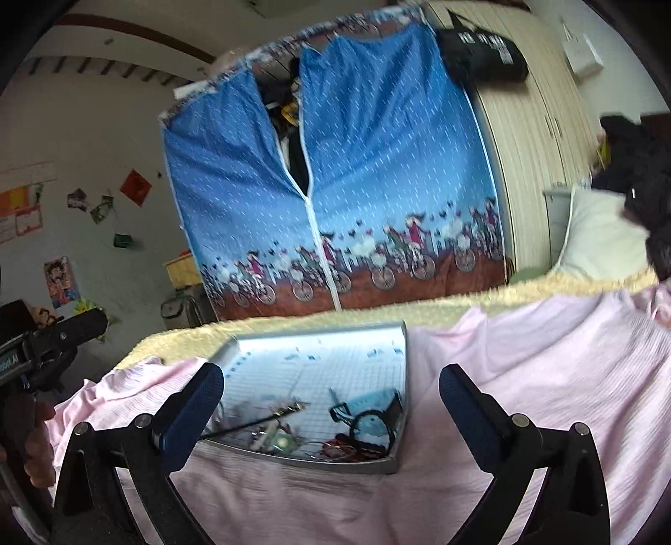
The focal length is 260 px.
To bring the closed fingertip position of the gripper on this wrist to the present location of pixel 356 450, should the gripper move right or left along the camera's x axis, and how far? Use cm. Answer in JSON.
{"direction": "right", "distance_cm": 2.5}

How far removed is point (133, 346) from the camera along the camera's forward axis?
68.46 inches

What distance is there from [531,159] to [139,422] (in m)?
1.296

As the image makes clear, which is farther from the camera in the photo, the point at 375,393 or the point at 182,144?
the point at 182,144

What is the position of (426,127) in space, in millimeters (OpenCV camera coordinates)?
(359, -621, 779)

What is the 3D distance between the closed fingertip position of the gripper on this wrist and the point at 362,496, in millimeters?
156

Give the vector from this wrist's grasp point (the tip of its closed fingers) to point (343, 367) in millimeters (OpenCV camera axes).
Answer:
(17, 77, 250)

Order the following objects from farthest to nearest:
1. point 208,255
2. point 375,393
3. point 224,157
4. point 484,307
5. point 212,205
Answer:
point 208,255 > point 212,205 > point 224,157 > point 484,307 > point 375,393

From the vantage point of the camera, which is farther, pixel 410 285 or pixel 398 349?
pixel 410 285

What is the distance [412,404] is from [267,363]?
27.1 centimetres

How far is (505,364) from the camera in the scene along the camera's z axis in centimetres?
24.4

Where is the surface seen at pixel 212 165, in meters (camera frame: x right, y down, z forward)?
(-0.589, -0.629, 1.075)

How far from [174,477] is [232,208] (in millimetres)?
1128

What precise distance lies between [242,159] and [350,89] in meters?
0.574

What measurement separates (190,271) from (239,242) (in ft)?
2.097

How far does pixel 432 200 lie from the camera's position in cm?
87.7

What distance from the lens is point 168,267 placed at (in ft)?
5.203

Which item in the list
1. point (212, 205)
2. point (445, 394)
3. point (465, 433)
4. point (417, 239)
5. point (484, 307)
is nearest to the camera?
point (465, 433)

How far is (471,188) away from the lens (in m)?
0.843

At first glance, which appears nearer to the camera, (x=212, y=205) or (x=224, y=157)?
(x=224, y=157)

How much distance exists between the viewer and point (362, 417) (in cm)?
23.8

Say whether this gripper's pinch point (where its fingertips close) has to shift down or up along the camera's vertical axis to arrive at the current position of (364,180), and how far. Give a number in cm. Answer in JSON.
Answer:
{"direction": "up", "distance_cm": 46.5}

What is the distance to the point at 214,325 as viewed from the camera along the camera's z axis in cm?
64.9

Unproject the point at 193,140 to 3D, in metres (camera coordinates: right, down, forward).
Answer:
(-0.730, -0.804, 1.049)

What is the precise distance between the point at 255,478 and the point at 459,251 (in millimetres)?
998

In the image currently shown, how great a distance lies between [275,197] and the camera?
1.040 metres

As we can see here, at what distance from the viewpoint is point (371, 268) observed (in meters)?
1.031
